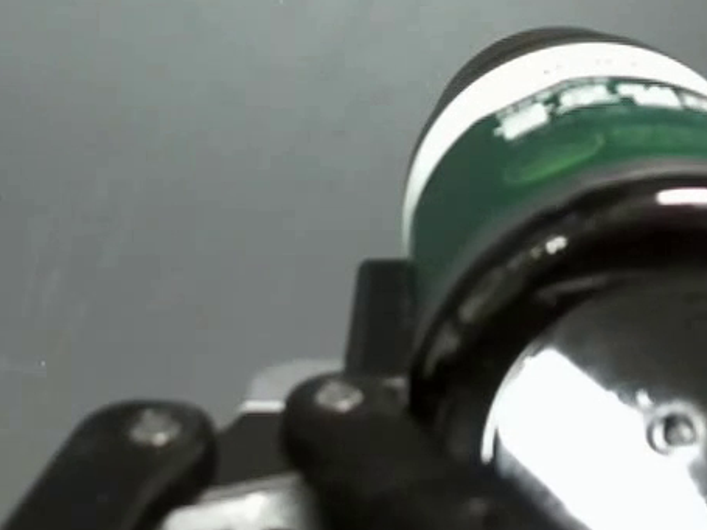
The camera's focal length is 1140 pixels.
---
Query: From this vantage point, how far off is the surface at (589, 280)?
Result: 12.4 cm.
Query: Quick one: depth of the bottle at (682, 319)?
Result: 12.5 cm.
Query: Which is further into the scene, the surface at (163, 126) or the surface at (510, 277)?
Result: The surface at (163, 126).
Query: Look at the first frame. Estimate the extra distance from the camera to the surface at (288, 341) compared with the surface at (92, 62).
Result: 9.9 cm.
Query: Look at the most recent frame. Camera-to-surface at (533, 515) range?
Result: 9.6 cm.
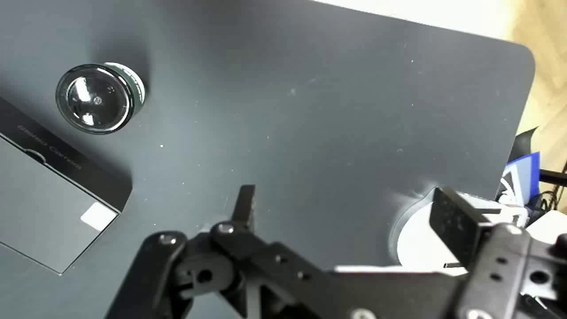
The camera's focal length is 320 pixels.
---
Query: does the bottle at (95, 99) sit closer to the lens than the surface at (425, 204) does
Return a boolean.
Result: True
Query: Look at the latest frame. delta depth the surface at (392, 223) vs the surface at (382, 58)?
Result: 8.7 cm.
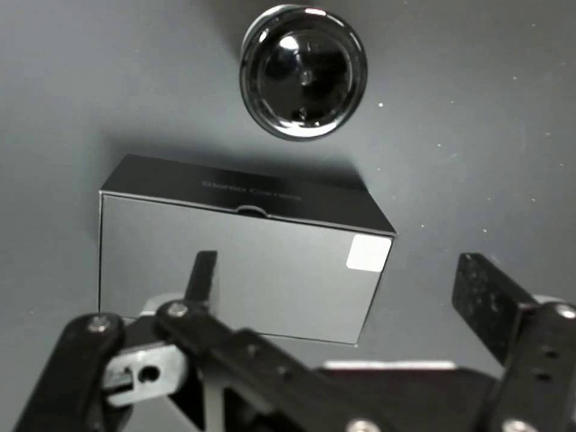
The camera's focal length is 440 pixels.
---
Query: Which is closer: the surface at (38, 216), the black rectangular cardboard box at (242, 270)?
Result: The black rectangular cardboard box at (242, 270).
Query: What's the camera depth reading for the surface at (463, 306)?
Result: 15.9 cm.
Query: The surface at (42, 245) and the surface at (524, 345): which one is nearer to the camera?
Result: The surface at (524, 345).
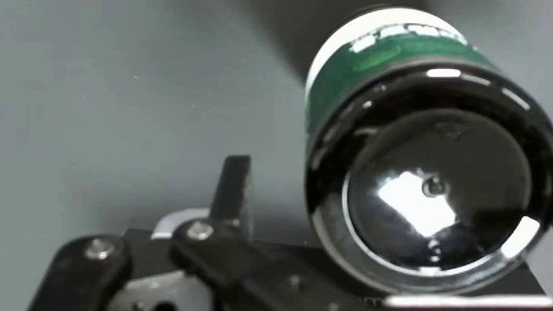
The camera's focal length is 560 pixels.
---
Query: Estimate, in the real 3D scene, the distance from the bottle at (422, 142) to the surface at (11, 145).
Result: 20.4 cm.
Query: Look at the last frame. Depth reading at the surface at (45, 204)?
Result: 27.5 cm.
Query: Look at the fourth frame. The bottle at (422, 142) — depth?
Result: 13.1 cm.
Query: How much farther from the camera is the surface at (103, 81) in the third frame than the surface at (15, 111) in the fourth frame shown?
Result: 5.7 cm.
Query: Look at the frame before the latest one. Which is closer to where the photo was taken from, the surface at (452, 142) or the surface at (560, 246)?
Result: The surface at (452, 142).
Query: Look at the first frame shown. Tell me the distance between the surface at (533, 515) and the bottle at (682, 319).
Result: 3.9 cm.
